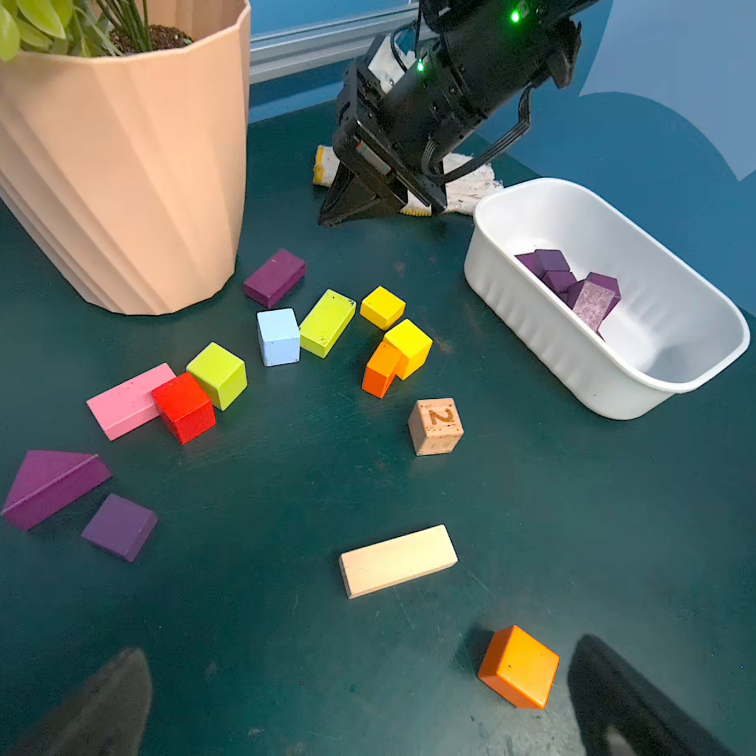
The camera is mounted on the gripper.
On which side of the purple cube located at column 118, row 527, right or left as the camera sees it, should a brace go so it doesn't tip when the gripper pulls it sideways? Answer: right
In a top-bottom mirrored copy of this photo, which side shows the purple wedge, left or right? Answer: left
